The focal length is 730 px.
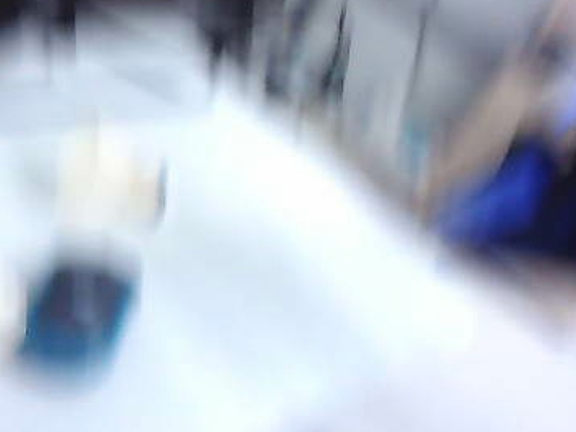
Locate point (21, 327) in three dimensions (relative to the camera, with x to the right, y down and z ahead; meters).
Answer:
(-0.150, 0.063, 0.409)

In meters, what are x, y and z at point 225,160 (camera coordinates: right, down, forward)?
(-0.053, -0.047, 0.624)

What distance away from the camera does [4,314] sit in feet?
1.352

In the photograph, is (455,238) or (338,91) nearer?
(455,238)

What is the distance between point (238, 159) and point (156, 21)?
0.752 ft

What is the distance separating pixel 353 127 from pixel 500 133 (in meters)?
0.166

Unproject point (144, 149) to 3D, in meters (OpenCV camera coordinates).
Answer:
(-0.116, -0.054, 0.588)

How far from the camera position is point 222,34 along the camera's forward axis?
846 millimetres

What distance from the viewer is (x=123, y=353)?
427mm

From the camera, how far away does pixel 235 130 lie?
67.0 centimetres

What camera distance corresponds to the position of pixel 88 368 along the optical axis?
0.389 meters

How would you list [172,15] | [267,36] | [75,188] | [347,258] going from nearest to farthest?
[75,188] → [347,258] → [172,15] → [267,36]

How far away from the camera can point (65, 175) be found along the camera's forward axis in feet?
1.720

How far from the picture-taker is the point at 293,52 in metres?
0.888

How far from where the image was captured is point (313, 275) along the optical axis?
1.822 feet

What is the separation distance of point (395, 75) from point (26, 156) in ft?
1.702

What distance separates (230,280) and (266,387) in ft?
0.290

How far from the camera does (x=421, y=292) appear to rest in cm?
59.9

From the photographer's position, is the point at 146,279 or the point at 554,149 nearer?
the point at 554,149

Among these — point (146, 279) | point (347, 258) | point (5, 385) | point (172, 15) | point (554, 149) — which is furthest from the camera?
point (172, 15)

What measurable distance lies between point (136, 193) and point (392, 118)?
1.159ft

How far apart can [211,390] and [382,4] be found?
611 mm

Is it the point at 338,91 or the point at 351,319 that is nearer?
the point at 351,319
